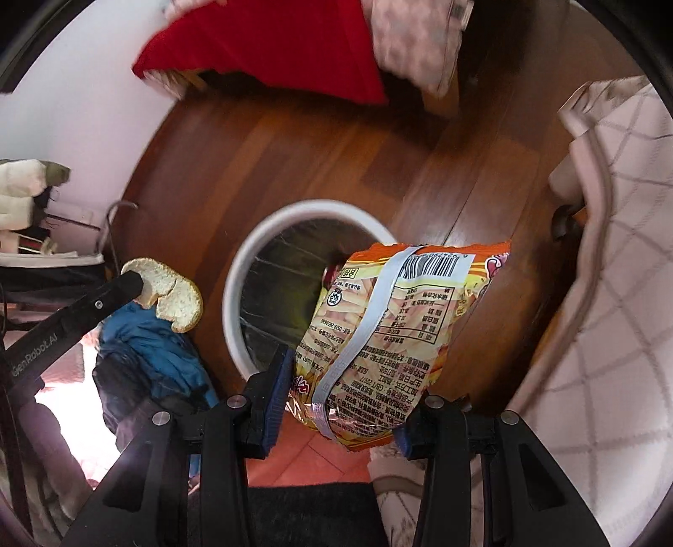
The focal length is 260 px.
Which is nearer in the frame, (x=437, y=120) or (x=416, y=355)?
(x=416, y=355)

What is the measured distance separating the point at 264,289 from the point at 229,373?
0.414 m

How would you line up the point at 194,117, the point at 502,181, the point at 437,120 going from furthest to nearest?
the point at 194,117, the point at 437,120, the point at 502,181

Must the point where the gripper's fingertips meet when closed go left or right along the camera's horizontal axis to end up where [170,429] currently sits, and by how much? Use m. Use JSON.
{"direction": "left", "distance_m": 0.050}

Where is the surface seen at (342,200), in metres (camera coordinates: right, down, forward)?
(0.018, -0.201, 0.587)

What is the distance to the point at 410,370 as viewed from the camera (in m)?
0.075

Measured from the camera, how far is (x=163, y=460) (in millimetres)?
45

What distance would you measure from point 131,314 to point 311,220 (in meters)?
0.663

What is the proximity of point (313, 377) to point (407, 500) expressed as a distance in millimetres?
206

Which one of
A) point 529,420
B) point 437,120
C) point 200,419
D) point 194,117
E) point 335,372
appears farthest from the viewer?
point 194,117

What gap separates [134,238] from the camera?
1025 millimetres

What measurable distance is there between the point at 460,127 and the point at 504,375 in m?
0.571

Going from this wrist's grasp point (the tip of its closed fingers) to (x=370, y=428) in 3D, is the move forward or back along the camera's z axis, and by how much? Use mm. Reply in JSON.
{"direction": "back", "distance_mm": 51}

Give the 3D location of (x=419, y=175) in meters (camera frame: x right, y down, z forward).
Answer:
(0.189, -0.248, 0.522)

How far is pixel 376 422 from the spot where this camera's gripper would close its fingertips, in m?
0.055

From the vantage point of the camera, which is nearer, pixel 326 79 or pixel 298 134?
pixel 326 79

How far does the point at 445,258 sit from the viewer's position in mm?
85

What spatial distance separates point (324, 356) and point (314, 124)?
2.467 feet

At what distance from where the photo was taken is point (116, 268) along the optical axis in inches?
32.66

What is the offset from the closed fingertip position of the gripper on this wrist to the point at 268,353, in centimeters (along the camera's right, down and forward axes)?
(-9.5, 5.9, 22.4)

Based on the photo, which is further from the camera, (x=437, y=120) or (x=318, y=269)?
(x=437, y=120)

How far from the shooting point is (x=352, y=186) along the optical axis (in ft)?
1.911

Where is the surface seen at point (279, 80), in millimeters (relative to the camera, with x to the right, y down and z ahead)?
(-163, -606, 576)

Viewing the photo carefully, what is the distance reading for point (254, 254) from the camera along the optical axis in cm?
33.6

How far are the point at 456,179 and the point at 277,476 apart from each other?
87.5 cm

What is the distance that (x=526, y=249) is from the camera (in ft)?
1.369

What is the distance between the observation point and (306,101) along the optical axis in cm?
68.3
